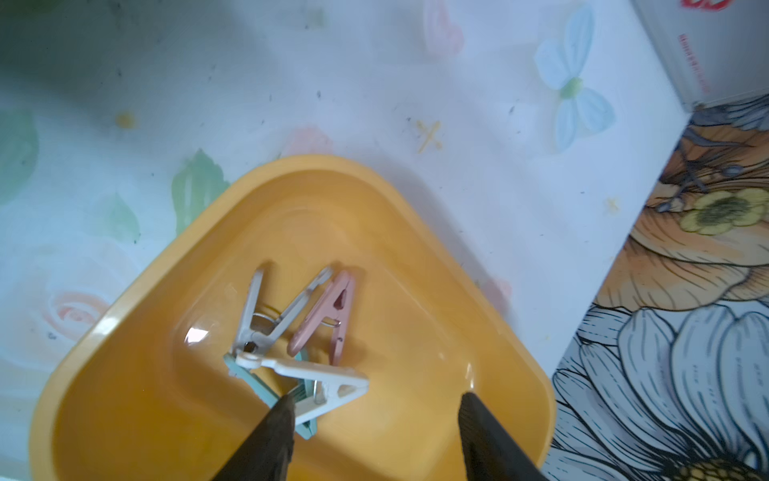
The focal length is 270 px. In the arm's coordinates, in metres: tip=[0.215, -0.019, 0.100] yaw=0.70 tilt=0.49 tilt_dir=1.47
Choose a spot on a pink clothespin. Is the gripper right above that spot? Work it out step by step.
Pink clothespin: pixel (332, 306)
Going straight down, the gripper lands at: (333, 321)
Gap right in the image ≈ -0.001 m
Gap up in the image ≈ 0.010 m
Image right, in the arm's axes = (cos(yaw), sin(yaw)) = (cos(0.70), sin(0.70)) = (0.765, 0.644)
Image up, in the arm's axes = (-sin(yaw), cos(yaw)) = (-0.644, 0.765)
Move = gap right × image right + gap up × image up = -0.001 × (0.765, 0.644) + 0.010 × (-0.644, 0.765) = (-0.007, 0.007) m
Goal = tip + move = (0.215, -0.019) + (-0.007, 0.007) = (0.208, -0.012) m
Distance to move = √((-0.007)² + 0.007²) = 0.010 m
Lined up (within 0.02 m)? 0.010 < 0.02, so yes
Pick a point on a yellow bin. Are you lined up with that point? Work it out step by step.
Yellow bin: pixel (182, 413)
Going straight down, the gripper lands at: (333, 321)
Gap right in the image ≈ -0.084 m
Gap up in the image ≈ -0.041 m
Image right, in the arm's axes = (cos(yaw), sin(yaw)) = (cos(0.70), sin(0.70)) = (0.765, 0.644)
Image up, in the arm's axes = (-sin(yaw), cos(yaw)) = (-0.644, 0.765)
Move = gap right × image right + gap up × image up = -0.084 × (0.765, 0.644) + (-0.041) × (-0.644, 0.765) = (-0.038, -0.085) m
Goal = tip + move = (0.215, -0.019) + (-0.038, -0.085) = (0.177, -0.104) m
Distance to move = √((-0.038)² + (-0.085)²) = 0.093 m
Lined up (within 0.02 m)? 0.093 ≥ 0.02, so no
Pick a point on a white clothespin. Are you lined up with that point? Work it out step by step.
White clothespin: pixel (343, 383)
Going straight down, the gripper lands at: (333, 321)
Gap right in the image ≈ 0.002 m
Gap up in the image ≈ -0.030 m
Image right, in the arm's axes = (cos(yaw), sin(yaw)) = (cos(0.70), sin(0.70)) = (0.765, 0.644)
Image up, in the arm's axes = (-sin(yaw), cos(yaw)) = (-0.644, 0.765)
Move = gap right × image right + gap up × image up = 0.002 × (0.765, 0.644) + (-0.030) × (-0.644, 0.765) = (0.021, -0.022) m
Goal = tip + move = (0.215, -0.019) + (0.021, -0.022) = (0.236, -0.041) m
Distance to move = √(0.021² + (-0.022)²) = 0.030 m
Lined up (within 0.02 m)? 0.030 ≥ 0.02, so no
